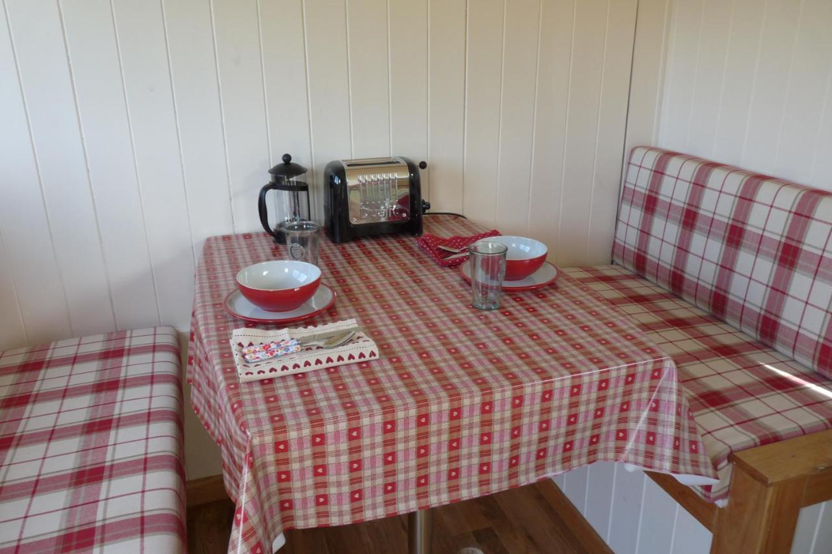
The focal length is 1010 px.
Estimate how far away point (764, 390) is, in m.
2.13
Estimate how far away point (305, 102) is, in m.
2.44
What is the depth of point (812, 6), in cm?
224.9
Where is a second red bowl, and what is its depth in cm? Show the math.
Location: (279, 284)
Edges: (237, 286), (320, 281)
Span in pixels = sqrt((320 - 237)**2 + (286 - 281)**2) = 83 px
True span ~ 16.3 cm
Distance = focal length * true span / span in pixels = 1010 * 16.3 / 83 = 198.3 cm
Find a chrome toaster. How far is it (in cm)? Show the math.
Location: (373, 197)
Edges: (324, 203), (421, 192)
Span in pixels = sqrt((421 - 324)**2 + (203 - 192)**2) = 98 px
True span ~ 23.1 cm
Distance = focal length * true span / span in pixels = 1010 * 23.1 / 98 = 238.1 cm
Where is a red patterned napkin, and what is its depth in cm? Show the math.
Location: (451, 243)
Edges: (422, 249), (499, 233)
Span in pixels = sqrt((499 - 422)**2 + (249 - 233)**2) = 79 px
True span ~ 17.7 cm
Distance = focal length * true span / span in pixels = 1010 * 17.7 / 79 = 226.3 cm
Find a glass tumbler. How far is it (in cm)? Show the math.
Location: (487, 273)
Edges: (486, 308), (489, 240)
Span in pixels = sqrt((489 - 486)**2 + (308 - 240)**2) = 68 px
True span ~ 13.2 cm
Distance = focal length * true span / span in pixels = 1010 * 13.2 / 68 = 196.1 cm
